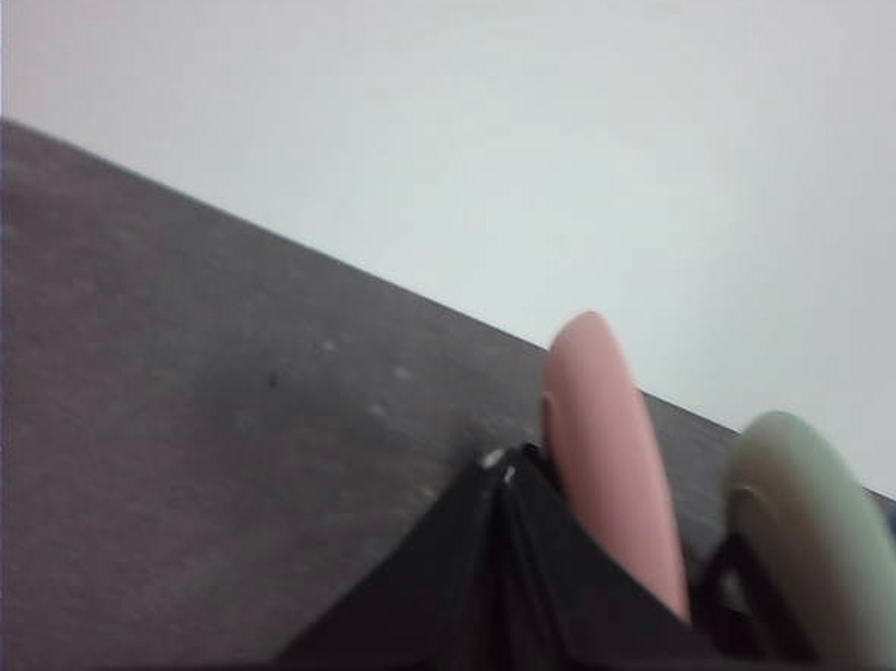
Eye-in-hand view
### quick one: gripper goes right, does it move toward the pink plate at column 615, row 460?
yes

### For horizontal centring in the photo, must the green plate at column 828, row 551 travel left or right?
left

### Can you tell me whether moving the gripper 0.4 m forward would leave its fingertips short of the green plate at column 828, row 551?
no

